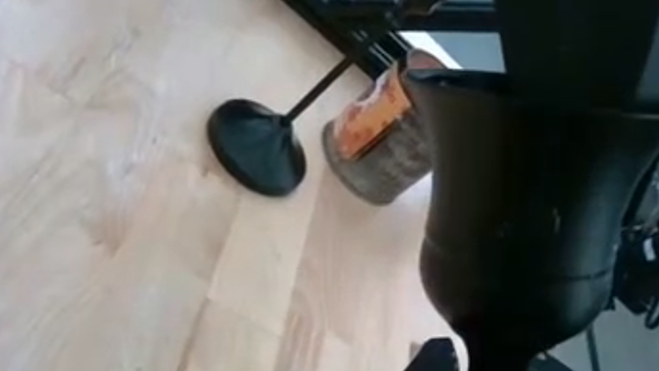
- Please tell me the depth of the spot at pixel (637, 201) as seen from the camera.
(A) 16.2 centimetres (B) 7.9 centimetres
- B
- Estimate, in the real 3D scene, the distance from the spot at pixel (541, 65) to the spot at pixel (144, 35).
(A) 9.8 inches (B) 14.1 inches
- B
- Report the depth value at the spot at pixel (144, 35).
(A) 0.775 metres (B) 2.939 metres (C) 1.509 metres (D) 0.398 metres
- D
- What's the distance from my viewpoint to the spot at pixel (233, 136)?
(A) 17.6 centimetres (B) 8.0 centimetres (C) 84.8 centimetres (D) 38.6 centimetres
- D
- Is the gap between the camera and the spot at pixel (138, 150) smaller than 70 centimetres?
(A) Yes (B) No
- A
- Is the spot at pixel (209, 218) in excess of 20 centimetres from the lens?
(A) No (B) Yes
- B
